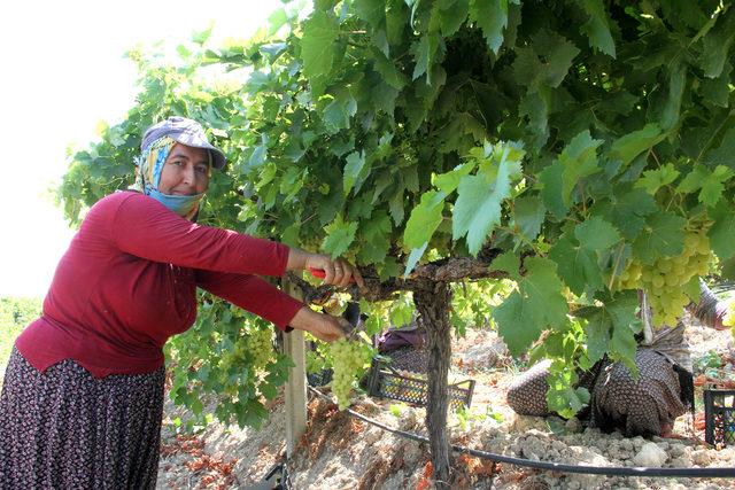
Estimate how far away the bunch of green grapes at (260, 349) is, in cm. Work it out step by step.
Edge pixels: (261, 329), (262, 369)
Physical size ≈ 21.9 cm
Size in the image = √((262 − 261)² + (369 − 329)²) = 40 px
Focal length ≈ 620 px
Distance from the camera = focal length × physical size ÷ size in the image = 620 × 21.9 ÷ 40 = 339.4 cm
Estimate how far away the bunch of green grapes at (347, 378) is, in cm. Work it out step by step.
Edge pixels: (341, 340), (343, 409)
Physical size ≈ 28.9 cm
Size in the image = √((343 − 341)² + (409 − 340)²) = 69 px
Distance from the camera = focal length × physical size ÷ size in the image = 620 × 28.9 ÷ 69 = 259.7 cm
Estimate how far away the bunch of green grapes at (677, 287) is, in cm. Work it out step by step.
Edge pixels: (709, 240), (655, 309)
Physical size ≈ 18.3 cm
Size in the image = √((709 − 655)² + (309 − 240)²) = 88 px
Distance from the camera = focal length × physical size ÷ size in the image = 620 × 18.3 ÷ 88 = 128.9 cm
